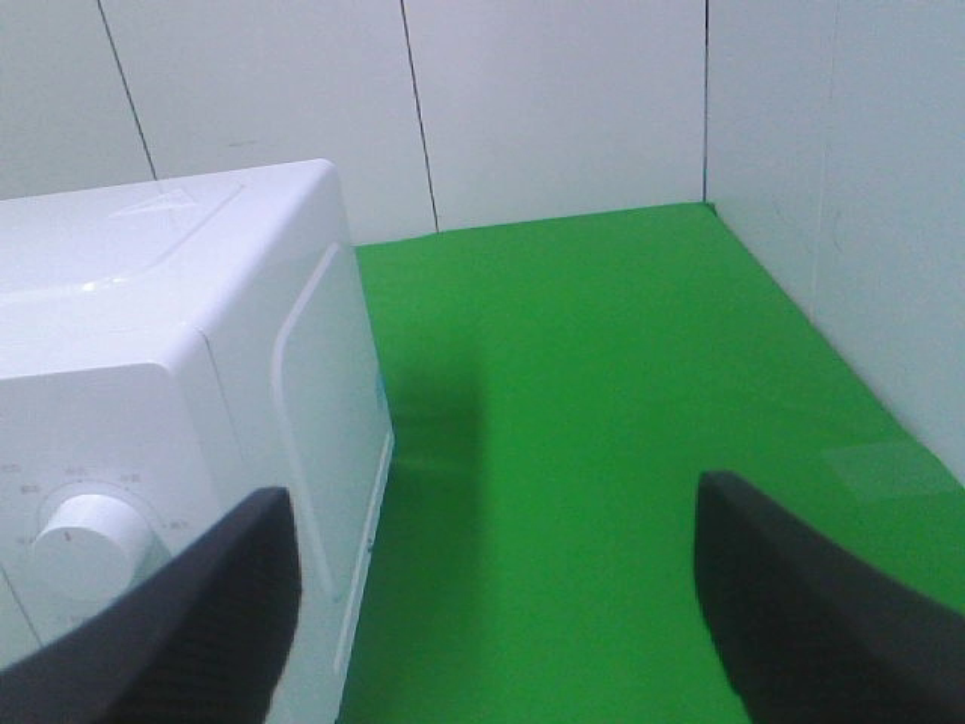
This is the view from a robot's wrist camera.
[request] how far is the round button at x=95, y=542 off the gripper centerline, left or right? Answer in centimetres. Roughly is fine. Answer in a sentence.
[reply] The lateral move that lines the hand up with the round button at x=95, y=542 is 13 cm left.
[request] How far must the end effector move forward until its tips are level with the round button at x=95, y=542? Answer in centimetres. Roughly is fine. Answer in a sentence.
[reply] The remaining forward travel before the fingers are even with the round button at x=95, y=542 is 13 cm.
